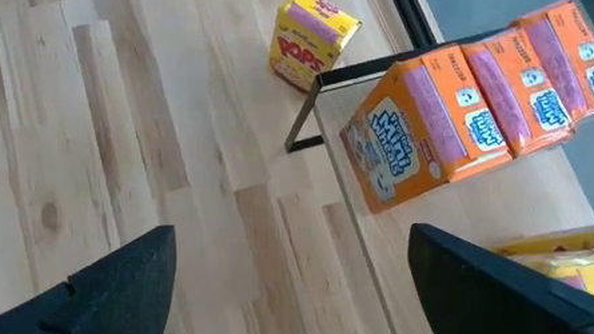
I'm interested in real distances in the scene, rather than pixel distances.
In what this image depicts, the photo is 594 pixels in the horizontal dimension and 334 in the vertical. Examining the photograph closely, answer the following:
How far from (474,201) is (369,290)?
171 millimetres

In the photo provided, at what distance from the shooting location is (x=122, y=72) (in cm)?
49.8

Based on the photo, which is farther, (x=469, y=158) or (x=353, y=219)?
(x=353, y=219)

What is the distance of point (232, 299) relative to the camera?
1.491ft

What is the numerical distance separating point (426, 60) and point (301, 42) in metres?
0.218

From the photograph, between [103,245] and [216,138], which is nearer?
[103,245]

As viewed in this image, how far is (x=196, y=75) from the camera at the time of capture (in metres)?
0.514

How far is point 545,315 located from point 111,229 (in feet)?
1.490

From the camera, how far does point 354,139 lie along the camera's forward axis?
1.098 ft

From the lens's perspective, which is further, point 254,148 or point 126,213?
point 254,148

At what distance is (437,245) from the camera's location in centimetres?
9.4

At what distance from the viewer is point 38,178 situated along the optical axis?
1.477ft

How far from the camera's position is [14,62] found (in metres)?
0.479

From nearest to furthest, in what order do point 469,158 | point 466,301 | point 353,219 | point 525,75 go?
point 466,301, point 469,158, point 525,75, point 353,219

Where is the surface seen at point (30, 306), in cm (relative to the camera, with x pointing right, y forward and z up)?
(-4.1, 6.3, -2.1)

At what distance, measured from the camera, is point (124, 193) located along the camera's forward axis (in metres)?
0.463

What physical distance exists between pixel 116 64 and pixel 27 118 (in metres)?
0.118

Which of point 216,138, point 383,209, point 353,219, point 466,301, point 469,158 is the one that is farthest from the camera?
point 216,138

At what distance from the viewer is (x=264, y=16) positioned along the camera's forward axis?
1.808ft

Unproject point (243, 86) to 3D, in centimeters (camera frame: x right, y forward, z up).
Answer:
(-6.5, 52.1, 9.8)

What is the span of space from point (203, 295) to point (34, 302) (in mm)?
407

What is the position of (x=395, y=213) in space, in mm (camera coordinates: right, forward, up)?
(78, 353, -37)

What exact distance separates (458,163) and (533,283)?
166 mm
